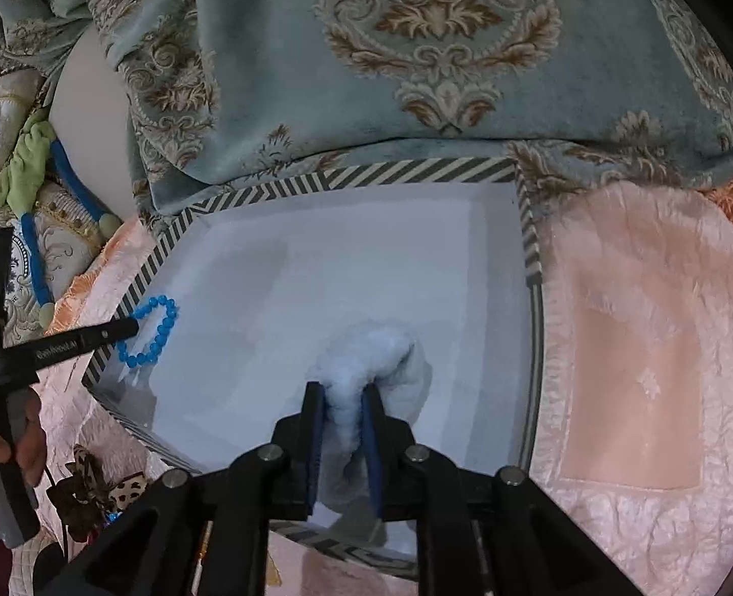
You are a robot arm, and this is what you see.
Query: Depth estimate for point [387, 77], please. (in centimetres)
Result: 20.8 cm.
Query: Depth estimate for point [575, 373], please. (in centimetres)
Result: 12.2 cm.
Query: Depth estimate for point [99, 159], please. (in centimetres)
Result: 45.3 cm.
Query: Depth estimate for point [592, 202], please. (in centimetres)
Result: 16.0 cm.
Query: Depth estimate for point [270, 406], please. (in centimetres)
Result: 16.2 cm.
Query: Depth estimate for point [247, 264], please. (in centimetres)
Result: 24.4 cm.
